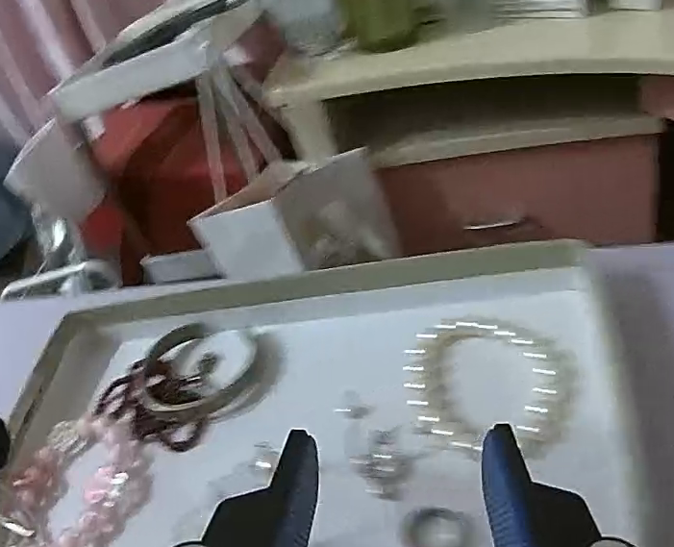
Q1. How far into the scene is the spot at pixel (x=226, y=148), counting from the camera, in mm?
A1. 621

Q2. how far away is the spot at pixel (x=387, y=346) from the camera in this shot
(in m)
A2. 0.274

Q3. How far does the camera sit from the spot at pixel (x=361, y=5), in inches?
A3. 22.1

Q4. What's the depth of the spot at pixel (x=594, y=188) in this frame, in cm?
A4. 61.4

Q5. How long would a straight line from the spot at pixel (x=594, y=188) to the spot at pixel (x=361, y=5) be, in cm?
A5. 32.2

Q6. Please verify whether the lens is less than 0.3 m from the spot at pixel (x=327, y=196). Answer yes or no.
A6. no

